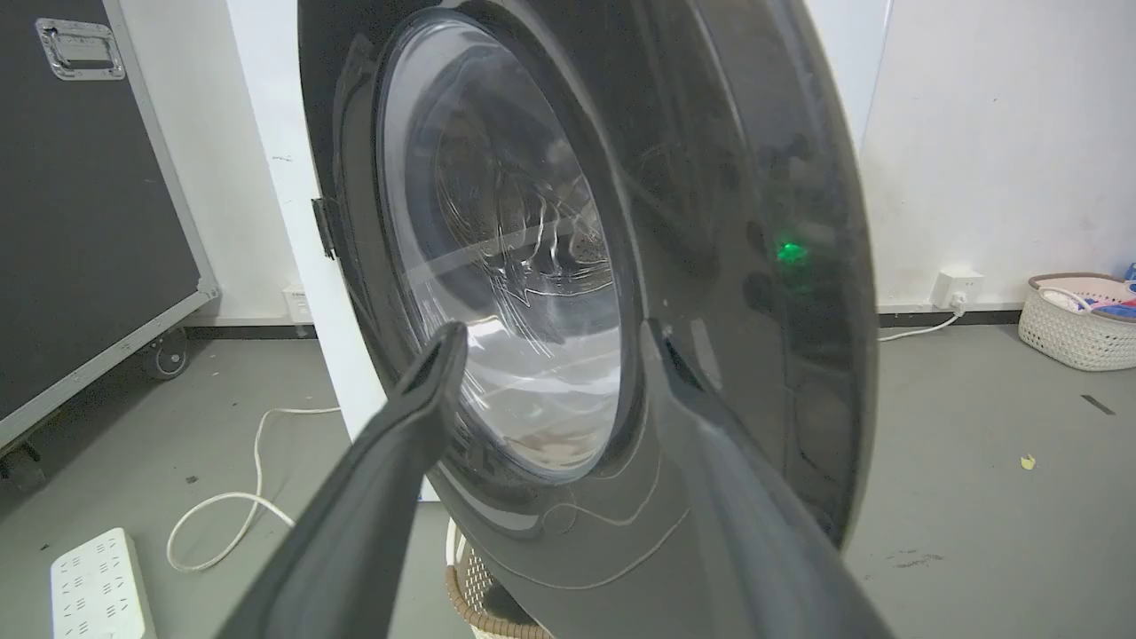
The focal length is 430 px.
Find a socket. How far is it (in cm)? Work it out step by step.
Pixel: (960, 280)
Edges: (933, 287), (981, 287)
Size in pixels = 981 - 933 = 48 px
True size ~ 11.0 cm
Distance = focal length * true size / size in pixels = 430 * 11.0 / 48 = 98.5 cm
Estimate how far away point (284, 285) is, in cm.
112.2
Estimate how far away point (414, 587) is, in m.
0.57
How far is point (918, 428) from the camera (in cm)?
80.0
